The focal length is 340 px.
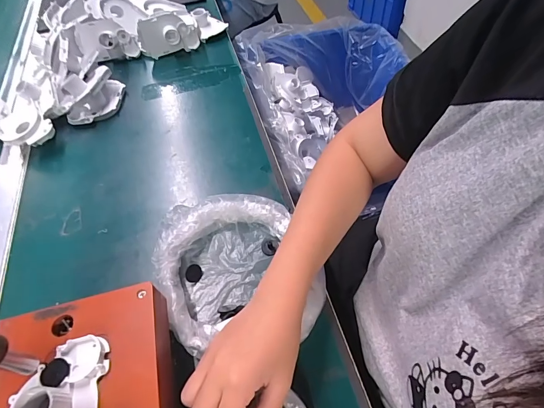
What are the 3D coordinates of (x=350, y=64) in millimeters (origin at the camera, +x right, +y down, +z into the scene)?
(220, -392, 925)

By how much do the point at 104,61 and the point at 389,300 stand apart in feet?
2.056

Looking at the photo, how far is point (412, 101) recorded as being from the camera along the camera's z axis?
290 millimetres

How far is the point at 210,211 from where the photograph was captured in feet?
1.318

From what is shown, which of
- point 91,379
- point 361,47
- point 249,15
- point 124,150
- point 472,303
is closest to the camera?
point 472,303

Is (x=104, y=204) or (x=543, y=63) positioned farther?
(x=104, y=204)

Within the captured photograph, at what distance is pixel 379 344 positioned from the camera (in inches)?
13.50

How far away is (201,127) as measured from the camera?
0.520m

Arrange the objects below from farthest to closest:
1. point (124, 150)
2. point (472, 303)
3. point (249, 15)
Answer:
point (249, 15)
point (124, 150)
point (472, 303)

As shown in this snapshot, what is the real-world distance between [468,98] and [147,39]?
54.8 centimetres

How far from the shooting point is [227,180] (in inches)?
18.15

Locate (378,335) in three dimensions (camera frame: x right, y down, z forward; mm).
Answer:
(112, 138, 352)

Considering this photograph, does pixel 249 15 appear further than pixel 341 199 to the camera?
Yes

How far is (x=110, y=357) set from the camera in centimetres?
27.6

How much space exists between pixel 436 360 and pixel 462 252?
0.079 meters

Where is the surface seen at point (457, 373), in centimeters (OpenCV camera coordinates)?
(12.3, 11.3, 22.2)

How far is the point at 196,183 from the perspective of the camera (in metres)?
0.461

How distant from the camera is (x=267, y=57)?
897mm

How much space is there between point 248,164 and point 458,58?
29.3cm

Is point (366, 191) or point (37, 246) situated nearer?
point (366, 191)

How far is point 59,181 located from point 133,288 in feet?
0.855

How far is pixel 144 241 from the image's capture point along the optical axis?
411 mm

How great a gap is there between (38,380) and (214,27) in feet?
2.091
